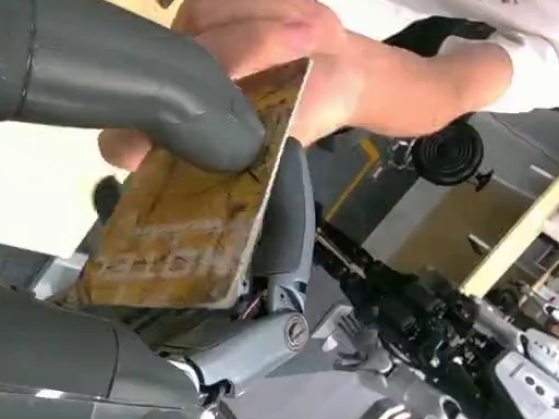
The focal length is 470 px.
Query: Camera-to-point (x=75, y=140) range, in centimetres? A rough figure will do.
Result: 46 centimeters.
Query: How far is point (x=325, y=265) from me, looking through this camera, in centimetres? A rough figure will do.
Result: 217 centimeters.
Query: how about point (x=428, y=312), is it farther than 100 centimeters from the camera
Reply YES or NO.
Result: YES.
Query: Camera-wise, point (x=380, y=226) or point (x=67, y=226), which is closer?
Result: Point (x=67, y=226).
Query: Find the distance between point (x=436, y=320) and the camera. Give it in centimetres. A rough figure will do.
Result: 186 centimeters.
